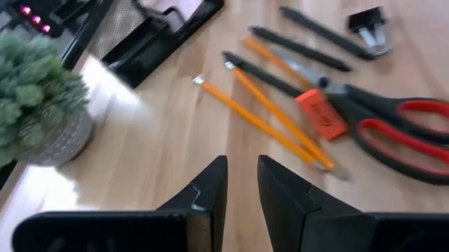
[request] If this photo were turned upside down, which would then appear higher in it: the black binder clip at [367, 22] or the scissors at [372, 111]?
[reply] the scissors
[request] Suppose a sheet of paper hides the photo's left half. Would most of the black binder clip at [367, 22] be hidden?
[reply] no
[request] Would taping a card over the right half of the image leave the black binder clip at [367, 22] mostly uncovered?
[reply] no
